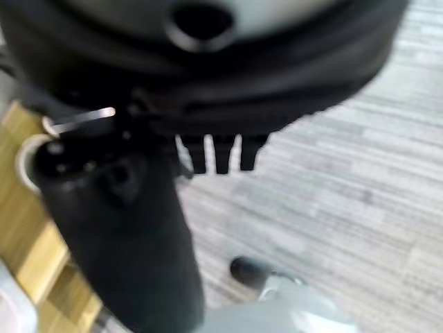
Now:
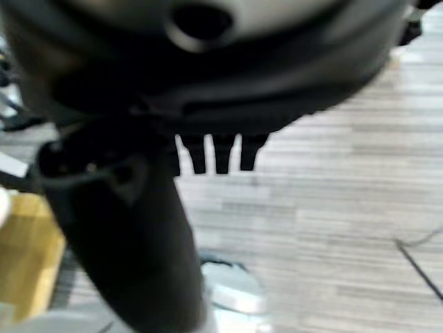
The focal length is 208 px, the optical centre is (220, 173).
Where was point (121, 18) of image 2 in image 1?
on the gripper
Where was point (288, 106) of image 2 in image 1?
on the gripper
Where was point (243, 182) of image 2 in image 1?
[352, 195]
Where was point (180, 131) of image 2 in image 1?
on the gripper
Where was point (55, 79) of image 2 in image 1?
on the gripper
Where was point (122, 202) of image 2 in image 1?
on the gripper
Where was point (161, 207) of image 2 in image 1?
on the gripper
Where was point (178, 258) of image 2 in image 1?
on the gripper
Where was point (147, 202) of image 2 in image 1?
on the gripper
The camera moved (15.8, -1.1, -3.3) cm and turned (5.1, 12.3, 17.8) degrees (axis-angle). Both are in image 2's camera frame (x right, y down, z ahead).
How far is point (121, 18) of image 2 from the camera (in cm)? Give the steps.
Same point in image 1: it moves with the camera, so can't triangulate
Depth by eye ≈ 3.8 cm
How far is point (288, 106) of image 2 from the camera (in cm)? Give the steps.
Same point in image 1: it moves with the camera, so can't triangulate
Depth by eye ≈ 5.4 cm
